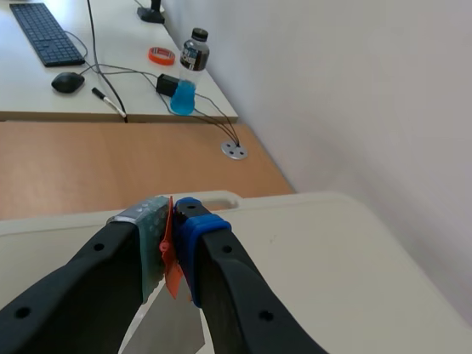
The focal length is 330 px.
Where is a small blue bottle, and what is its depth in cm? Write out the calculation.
Location: (195, 54)
Opposite edges: (178, 114), (202, 29)
Apparent size = sqrt((202 - 178)**2 + (114 - 29)**2) = 88 px
Physical size ~ 22.8 cm
Depth = focal length * physical size / apparent size = 330 * 22.8 / 88 = 85.5 cm
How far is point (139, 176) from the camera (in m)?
0.738
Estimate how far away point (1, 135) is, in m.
0.710
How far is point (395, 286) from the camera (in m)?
0.409
